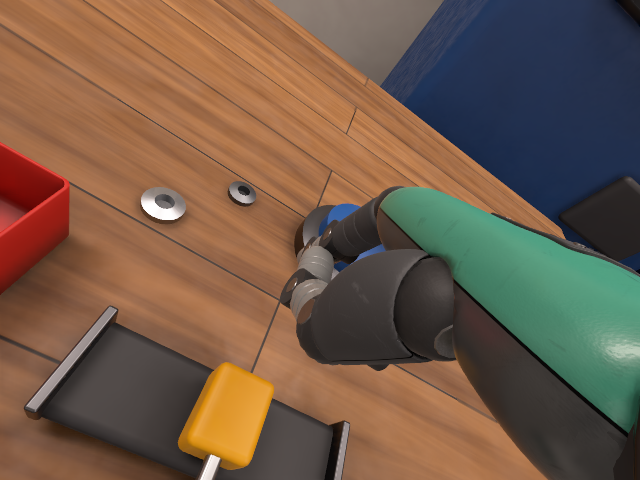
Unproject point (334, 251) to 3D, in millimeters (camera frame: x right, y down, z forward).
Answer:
(9, 7, 204)

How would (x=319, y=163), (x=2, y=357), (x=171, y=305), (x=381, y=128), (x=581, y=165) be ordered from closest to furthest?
(x=2, y=357) → (x=171, y=305) → (x=319, y=163) → (x=381, y=128) → (x=581, y=165)

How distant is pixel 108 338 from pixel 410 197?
0.239 metres

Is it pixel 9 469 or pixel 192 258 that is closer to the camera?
pixel 9 469

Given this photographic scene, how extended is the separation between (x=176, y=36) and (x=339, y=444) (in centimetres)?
62.6

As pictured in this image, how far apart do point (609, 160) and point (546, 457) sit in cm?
146.1

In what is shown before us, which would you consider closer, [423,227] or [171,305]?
[423,227]

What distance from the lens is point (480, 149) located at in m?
1.213

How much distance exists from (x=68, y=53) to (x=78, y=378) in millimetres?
399

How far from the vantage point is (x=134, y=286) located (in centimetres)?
30.1

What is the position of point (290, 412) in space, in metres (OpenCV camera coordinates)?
(-0.025, 0.147, 0.285)

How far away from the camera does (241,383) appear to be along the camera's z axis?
0.232 m

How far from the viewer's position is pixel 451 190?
79.1cm

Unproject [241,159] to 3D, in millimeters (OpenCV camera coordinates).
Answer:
(-110, -113, 467)

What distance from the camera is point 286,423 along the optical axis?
0.911ft

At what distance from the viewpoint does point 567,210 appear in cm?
127.7

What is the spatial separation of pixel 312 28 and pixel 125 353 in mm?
2518

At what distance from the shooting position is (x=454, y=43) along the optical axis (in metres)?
1.047

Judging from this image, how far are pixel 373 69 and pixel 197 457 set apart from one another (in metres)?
2.541

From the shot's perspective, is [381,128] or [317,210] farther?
[381,128]

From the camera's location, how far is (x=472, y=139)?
1.196 meters

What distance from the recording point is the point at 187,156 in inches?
16.47

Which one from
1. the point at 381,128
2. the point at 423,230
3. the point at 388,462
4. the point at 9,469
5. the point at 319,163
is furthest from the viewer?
the point at 381,128
